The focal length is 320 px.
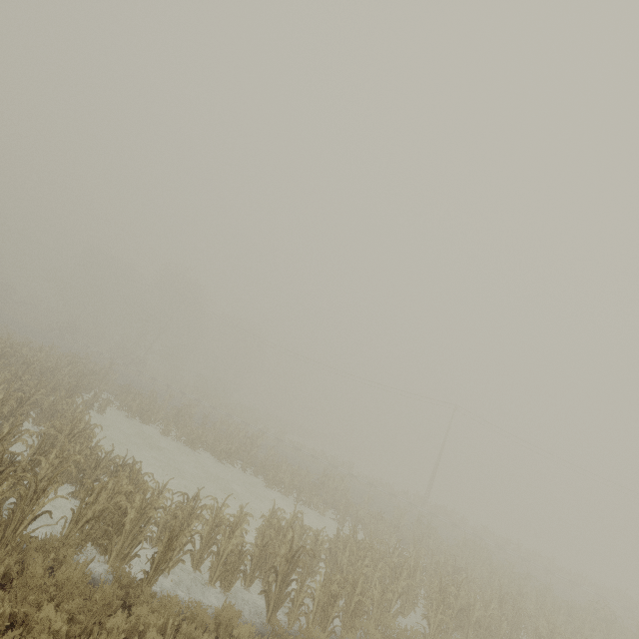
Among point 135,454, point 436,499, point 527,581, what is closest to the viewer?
point 135,454

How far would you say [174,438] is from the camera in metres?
20.1

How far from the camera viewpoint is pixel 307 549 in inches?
333

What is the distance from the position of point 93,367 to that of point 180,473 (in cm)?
1435

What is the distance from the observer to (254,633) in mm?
7164

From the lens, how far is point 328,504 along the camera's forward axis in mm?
20422

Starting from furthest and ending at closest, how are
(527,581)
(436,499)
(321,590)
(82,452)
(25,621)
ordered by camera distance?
(436,499)
(527,581)
(82,452)
(321,590)
(25,621)

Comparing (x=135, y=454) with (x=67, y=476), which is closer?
(x=67, y=476)

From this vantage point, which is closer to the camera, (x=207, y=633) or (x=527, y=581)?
(x=207, y=633)

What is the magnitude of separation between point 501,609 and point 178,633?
42.2 ft

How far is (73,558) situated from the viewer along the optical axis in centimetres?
677

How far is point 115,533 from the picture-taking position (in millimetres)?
7785

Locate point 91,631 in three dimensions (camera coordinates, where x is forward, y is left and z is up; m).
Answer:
(5.57, 3.98, -5.44)

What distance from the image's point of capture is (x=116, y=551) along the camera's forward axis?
7.34 meters

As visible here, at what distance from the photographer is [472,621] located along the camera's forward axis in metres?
10.9

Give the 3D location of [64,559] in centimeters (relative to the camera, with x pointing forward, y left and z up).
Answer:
(656, 524, -493)

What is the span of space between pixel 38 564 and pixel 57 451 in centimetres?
309

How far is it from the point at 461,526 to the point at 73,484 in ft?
113

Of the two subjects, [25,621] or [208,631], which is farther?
[208,631]

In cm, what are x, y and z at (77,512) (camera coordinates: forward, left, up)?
(716, 542, -433)
